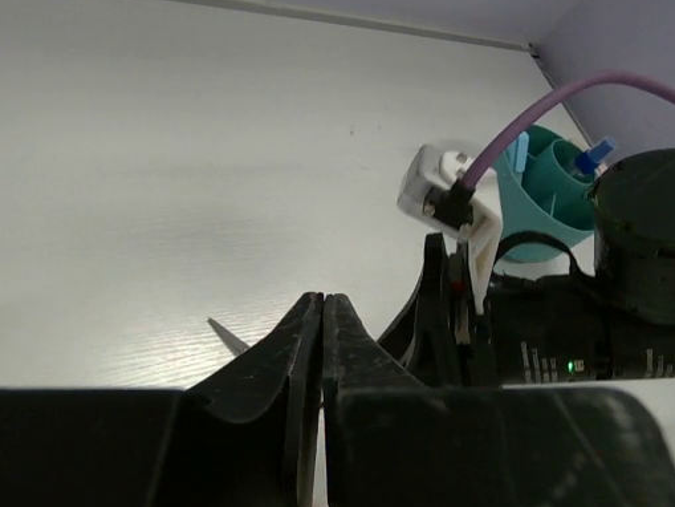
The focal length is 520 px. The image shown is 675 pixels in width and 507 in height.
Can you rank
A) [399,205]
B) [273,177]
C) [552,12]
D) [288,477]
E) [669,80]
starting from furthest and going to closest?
[552,12], [669,80], [273,177], [399,205], [288,477]

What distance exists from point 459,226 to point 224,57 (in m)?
0.436

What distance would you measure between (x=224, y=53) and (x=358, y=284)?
0.303 meters

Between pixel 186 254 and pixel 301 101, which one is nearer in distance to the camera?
pixel 186 254

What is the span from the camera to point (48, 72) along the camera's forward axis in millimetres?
468

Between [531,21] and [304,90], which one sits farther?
[531,21]

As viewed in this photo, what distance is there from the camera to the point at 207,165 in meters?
0.489

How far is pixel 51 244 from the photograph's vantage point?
0.393 meters

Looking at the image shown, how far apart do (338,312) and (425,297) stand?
14.1cm

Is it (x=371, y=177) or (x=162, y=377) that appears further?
(x=371, y=177)

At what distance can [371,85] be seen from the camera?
660 mm

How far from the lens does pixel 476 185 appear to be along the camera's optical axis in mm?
235

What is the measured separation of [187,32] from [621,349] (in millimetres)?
531

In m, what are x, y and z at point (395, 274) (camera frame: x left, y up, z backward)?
(-0.059, -0.020, -0.520)

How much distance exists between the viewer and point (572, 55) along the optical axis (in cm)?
90.3

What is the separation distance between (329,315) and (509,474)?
0.092m

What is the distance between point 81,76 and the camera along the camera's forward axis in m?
0.481

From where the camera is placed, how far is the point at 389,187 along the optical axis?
1.900ft

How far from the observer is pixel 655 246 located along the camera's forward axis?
0.635ft

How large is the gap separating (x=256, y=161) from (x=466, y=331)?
0.334 metres

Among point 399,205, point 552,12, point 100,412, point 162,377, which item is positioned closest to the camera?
point 100,412

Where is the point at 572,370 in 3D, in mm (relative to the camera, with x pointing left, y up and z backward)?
(-113, -56, -248)

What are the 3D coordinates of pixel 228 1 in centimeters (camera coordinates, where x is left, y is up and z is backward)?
(13.6, 31.4, -64.2)
